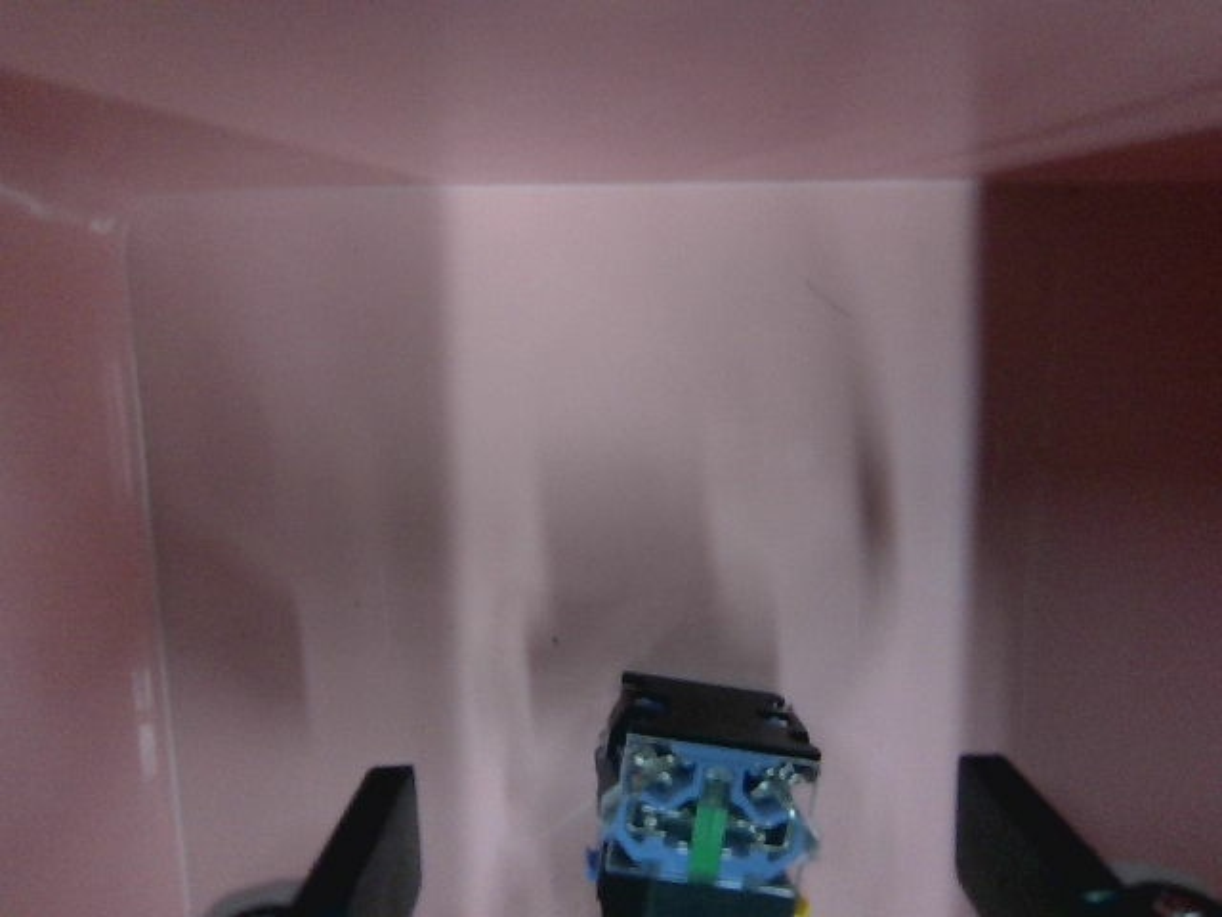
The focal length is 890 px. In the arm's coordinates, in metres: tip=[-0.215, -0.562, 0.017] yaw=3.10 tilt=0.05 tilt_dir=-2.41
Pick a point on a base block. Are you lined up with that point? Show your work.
Base block: at (707, 805)
Where the gripper would land: (680, 778)
Gap right in the picture ~ 0.003 m
Gap up in the picture ~ 0.001 m
Picture right, in the arm's axes = (cos(yaw), sin(yaw)) = (cos(3.10), sin(3.10)) = (-0.999, 0.042)
Picture up, in the arm's axes = (-sin(yaw), cos(yaw)) = (-0.042, -0.999)
Move = gap right * picture right + gap up * picture up = 0.003 * (-0.999, 0.042) + 0.001 * (-0.042, -0.999) = (-0.003, -0.001) m
Target = tip + move = (-0.215, -0.562) + (-0.003, -0.001) = (-0.218, -0.563) m
Distance to move = sqrt((-0.003)**2 + (-0.001)**2) = 0.003 m
Lined up (within 0.02 m)? 0.003 < 0.02, so yes
